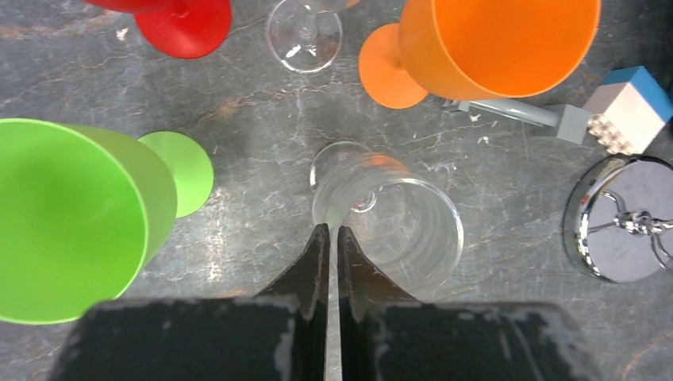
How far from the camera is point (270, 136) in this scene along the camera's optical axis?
11.91 inches

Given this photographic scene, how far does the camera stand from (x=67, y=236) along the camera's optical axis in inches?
7.31

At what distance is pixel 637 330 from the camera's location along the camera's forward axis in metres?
0.419

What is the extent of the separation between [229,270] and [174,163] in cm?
10.7

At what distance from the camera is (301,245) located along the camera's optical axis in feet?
1.066

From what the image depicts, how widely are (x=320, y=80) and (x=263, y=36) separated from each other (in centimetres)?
5.9

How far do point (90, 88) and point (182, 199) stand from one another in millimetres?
112

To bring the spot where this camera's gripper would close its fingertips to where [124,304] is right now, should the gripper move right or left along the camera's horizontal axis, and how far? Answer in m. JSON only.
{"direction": "left", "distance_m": 0.020}

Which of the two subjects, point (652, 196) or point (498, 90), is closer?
point (498, 90)

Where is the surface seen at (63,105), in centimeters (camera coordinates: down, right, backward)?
(-6.9, -22.2, -27.0)

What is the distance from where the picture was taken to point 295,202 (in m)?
0.317

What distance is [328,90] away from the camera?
305 millimetres

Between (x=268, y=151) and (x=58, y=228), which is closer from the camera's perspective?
(x=58, y=228)

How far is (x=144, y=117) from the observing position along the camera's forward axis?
28.2cm

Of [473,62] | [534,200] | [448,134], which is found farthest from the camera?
[534,200]

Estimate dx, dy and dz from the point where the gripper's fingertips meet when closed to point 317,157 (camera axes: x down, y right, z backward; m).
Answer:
(-0.050, -0.020, -0.164)

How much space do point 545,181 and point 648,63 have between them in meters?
0.163

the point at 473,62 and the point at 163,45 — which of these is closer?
the point at 473,62

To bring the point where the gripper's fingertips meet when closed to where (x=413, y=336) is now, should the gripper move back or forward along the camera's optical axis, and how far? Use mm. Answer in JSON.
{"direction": "back", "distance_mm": 117}

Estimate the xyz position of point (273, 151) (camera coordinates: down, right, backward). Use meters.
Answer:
(-0.036, -0.061, -0.305)

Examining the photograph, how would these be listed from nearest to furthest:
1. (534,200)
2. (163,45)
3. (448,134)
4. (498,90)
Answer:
(498,90)
(163,45)
(448,134)
(534,200)

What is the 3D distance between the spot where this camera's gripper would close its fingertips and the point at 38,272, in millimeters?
143

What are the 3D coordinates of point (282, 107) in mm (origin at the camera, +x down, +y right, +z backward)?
(-74, -52, -300)

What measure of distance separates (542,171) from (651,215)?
0.432ft

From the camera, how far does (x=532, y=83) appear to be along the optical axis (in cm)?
16.8

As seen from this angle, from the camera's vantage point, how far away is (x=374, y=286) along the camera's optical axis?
8.4 centimetres

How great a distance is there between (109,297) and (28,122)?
77 millimetres
